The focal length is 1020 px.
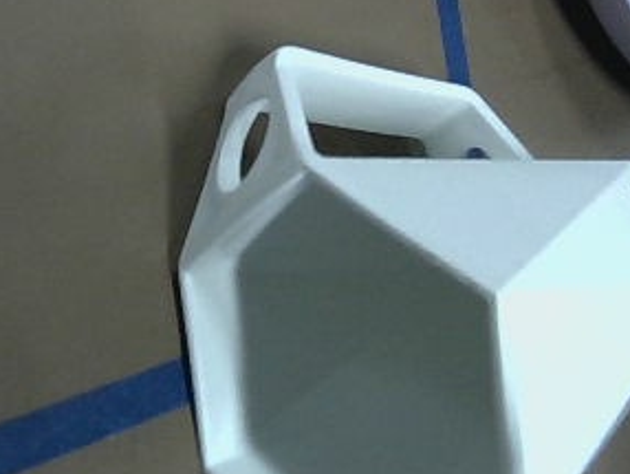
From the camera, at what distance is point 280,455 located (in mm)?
212

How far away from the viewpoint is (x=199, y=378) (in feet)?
0.706

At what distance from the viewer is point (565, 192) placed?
21.7cm

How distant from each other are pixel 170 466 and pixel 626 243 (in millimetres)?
107

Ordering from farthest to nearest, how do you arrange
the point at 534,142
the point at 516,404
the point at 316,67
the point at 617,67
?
the point at 617,67
the point at 534,142
the point at 316,67
the point at 516,404

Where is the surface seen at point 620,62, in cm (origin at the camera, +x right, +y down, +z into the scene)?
(10.6, -6.0, 35.2)

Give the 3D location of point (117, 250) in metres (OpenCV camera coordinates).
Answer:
(-0.040, 0.003, 0.207)

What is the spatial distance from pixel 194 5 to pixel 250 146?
0.033 meters

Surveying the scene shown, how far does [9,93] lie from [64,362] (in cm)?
5.2

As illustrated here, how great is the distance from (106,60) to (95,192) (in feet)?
0.089

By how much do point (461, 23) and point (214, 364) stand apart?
13.1 centimetres

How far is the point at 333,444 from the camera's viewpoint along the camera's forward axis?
20.2 cm

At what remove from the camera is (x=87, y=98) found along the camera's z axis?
203 millimetres

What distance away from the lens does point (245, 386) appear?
0.215 m

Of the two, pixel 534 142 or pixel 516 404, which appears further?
pixel 534 142

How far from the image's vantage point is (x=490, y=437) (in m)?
0.180

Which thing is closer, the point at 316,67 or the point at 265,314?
the point at 265,314

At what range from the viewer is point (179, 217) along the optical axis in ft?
0.714

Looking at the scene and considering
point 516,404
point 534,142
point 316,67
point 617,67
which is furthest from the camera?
point 617,67

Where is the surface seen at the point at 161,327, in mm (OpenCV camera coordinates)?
(-32, 19, 214)

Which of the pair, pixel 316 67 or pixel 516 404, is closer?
pixel 516 404

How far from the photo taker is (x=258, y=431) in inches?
8.46
